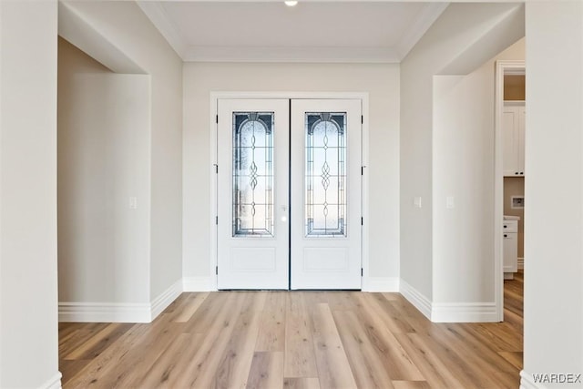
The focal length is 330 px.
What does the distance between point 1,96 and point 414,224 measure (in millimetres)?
3484

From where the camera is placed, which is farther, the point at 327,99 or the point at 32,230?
the point at 327,99

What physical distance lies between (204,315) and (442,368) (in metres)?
2.14

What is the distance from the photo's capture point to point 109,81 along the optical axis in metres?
3.09

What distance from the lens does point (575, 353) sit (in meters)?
1.67

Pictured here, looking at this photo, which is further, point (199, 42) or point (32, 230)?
point (199, 42)

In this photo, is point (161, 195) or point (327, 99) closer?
point (161, 195)

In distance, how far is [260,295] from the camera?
389cm

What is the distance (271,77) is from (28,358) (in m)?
3.45

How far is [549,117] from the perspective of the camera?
1815mm

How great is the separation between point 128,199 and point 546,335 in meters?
3.27

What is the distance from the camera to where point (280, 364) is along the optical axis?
7.66 ft

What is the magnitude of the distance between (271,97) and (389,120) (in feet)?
4.86

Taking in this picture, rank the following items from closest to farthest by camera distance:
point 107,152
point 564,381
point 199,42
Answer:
point 564,381
point 107,152
point 199,42

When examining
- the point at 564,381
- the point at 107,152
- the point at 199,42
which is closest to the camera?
the point at 564,381

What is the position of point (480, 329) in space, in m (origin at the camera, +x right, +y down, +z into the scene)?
(1.70, 1.21, 2.98)

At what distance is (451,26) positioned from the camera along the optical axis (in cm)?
284

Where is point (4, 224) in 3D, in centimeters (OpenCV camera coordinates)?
(-140, 15, 161)

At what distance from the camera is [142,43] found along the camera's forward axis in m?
2.96

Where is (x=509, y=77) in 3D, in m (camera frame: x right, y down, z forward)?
(3.14, -1.68, 4.77)

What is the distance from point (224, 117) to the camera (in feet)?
13.4

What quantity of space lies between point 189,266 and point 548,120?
371cm

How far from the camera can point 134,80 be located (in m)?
3.10
